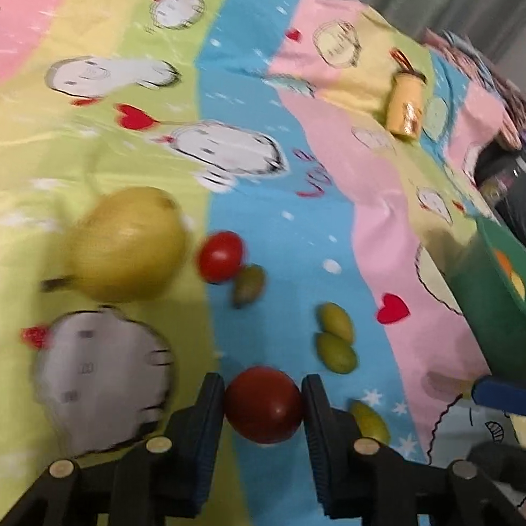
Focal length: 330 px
- Which direction should the red tomato located at column 261, row 401 be nudged, left or right, to bring it sideways toward the yellow pear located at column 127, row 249 in the picture?
= left
- If the picture were reflected across its vertical centre line, is the red tomato located at column 261, row 401 then to the right or left of the yellow pear?
= left
- Suppose the red tomato located at column 261, row 401 and the yellow pear traded containers that were each made to measure. Which would end up not fitting, the red tomato located at column 261, row 401 or the yellow pear?
= the yellow pear
- Which would need the smaller protective sleeve, the red tomato located at column 261, row 401 or the yellow pear?
= the red tomato
- If a waterline drawn on the image rose steadily from its bottom edge, which of the red tomato located at column 261, row 401 or the yellow pear would it reach first?
= the red tomato
